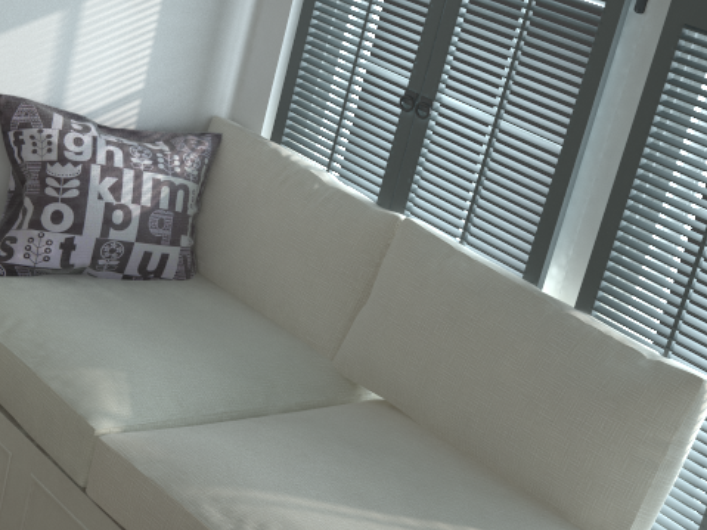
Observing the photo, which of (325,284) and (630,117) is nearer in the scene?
(630,117)

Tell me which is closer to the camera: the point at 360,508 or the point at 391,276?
the point at 360,508

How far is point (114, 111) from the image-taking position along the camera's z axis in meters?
2.99

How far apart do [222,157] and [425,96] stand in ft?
1.93

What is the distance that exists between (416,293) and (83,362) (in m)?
0.65

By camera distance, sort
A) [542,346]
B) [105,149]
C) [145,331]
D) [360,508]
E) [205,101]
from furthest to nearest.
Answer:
[205,101], [105,149], [145,331], [542,346], [360,508]

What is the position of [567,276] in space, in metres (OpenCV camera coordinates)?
(0.42, 0.02, 2.54)

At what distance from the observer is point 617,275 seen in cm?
238

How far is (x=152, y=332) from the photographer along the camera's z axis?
265 cm

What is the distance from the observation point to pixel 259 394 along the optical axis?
2.56m

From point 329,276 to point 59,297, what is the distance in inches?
21.9

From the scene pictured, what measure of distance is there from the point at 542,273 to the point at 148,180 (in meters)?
0.92

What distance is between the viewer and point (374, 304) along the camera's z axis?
268cm

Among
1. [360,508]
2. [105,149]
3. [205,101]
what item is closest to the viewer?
[360,508]

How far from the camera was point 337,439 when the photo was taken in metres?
2.41

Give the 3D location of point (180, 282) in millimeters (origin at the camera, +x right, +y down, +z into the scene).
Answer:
(-387, 39, 2969)

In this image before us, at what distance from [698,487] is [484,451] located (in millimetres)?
395

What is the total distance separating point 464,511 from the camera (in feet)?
7.34

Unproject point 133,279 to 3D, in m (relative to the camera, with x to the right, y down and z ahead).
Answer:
(-0.48, 0.03, 2.92)

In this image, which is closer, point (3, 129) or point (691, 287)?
point (691, 287)

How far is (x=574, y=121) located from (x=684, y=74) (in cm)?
25

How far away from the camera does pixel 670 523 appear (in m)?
2.33

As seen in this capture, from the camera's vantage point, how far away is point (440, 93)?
106 inches
